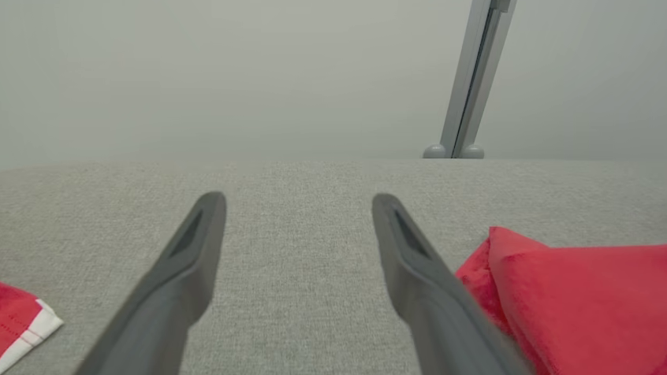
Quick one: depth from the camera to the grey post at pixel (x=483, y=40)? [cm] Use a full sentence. The distance between the lens and the grey post at pixel (x=483, y=40) is 64.5 cm.
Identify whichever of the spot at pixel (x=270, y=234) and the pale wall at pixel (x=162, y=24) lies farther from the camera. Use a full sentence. Seen from the camera, of the spot at pixel (x=270, y=234) and the pale wall at pixel (x=162, y=24) the further one is the pale wall at pixel (x=162, y=24).
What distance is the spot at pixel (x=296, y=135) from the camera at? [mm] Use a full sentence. In camera coordinates, the spot at pixel (x=296, y=135) has a depth of 700 mm.
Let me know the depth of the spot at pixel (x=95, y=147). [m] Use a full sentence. The spot at pixel (x=95, y=147) appears at a camera distance of 0.690 m.
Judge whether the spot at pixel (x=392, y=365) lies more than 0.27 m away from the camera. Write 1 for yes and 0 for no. 0
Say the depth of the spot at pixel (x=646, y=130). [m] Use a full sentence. From the lens, the spot at pixel (x=646, y=130) is about 0.737 m away.
